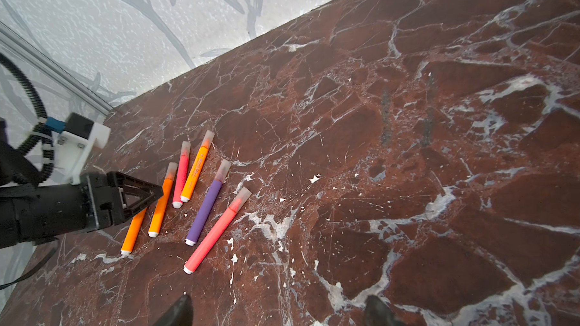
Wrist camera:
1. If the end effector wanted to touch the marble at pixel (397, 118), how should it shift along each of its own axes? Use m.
Right: 0.16 m / up: 0.03 m / forward: 0.21 m
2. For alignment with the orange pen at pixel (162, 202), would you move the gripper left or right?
Left
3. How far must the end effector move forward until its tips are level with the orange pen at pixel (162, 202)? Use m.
~0.26 m
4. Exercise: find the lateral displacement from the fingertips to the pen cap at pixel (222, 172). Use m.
Left: 0.08 m
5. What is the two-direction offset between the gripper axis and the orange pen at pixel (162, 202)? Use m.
Left: 0.19 m / down: 0.11 m
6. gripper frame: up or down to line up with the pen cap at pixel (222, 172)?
Down
